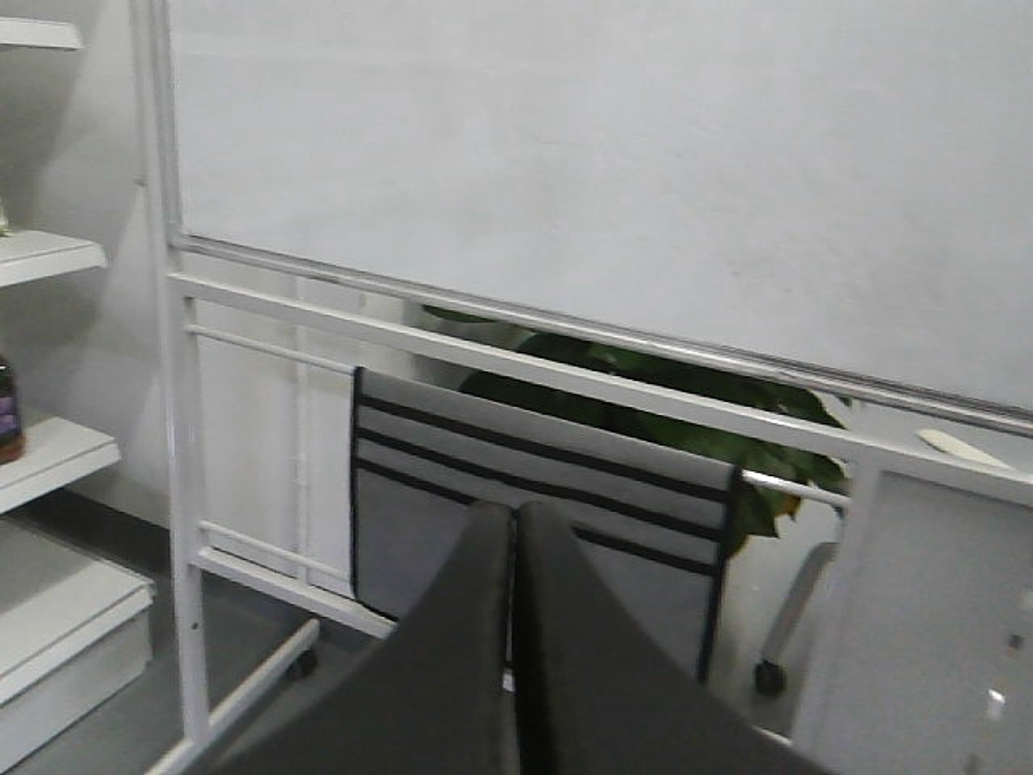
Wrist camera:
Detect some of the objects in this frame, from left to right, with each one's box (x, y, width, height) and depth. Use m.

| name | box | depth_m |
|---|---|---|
| white shelf | [0, 231, 107, 56] | 1.105 |
| white shelf | [0, 16, 82, 34] | 1.058 |
| white shelf | [0, 412, 119, 101] | 1.208 |
| white shelf | [0, 522, 153, 250] | 1.240 |
| white metal frame | [134, 0, 899, 775] | 0.927 |
| white panel | [169, 0, 864, 407] | 0.626 |
| white panel | [199, 266, 100, 306] | 1.436 |
| dark gray slatted panel | [352, 371, 386, 306] | 0.760 |
| white panel | [804, 475, 229, 300] | 0.688 |

